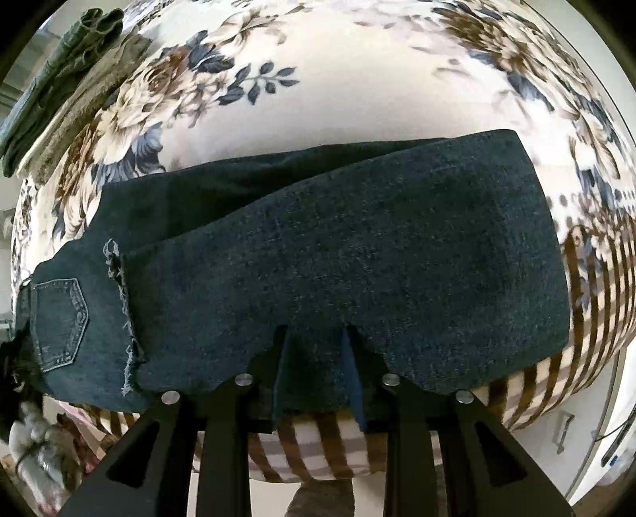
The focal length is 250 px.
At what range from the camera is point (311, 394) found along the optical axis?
0.138 metres

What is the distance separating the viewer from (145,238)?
0.565 ft

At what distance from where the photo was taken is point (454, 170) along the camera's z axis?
129mm

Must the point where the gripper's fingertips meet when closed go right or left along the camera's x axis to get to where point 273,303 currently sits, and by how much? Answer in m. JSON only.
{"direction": "left", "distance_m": 0.030}

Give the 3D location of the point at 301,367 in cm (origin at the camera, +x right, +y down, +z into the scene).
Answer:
(-1.1, 6.2, 14.0)

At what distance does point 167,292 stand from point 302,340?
4.50 inches

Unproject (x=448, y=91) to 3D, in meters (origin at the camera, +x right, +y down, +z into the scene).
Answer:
(0.117, -0.160, 0.154)

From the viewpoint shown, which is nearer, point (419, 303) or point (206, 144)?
point (419, 303)

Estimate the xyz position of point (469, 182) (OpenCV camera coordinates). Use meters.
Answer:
(0.096, -0.054, 0.128)

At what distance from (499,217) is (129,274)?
0.951 feet

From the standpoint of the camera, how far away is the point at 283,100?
0.178 metres

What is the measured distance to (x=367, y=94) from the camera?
0.544ft

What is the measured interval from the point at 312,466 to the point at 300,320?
0.139m

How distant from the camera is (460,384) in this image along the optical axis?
122 mm

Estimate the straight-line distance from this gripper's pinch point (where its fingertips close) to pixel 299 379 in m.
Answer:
0.038

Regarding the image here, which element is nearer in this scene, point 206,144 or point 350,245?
point 350,245

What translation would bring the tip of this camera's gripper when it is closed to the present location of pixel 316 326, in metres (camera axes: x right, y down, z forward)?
(-0.003, -0.001, 0.012)

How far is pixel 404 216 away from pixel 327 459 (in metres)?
0.194

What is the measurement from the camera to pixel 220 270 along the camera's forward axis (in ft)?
0.505

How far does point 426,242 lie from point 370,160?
62 millimetres

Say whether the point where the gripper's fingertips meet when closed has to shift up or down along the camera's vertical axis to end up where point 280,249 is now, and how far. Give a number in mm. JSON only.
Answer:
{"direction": "up", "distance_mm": 47}

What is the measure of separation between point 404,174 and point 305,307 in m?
0.101

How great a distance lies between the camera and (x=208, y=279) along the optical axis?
0.157 m

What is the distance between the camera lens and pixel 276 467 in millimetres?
161
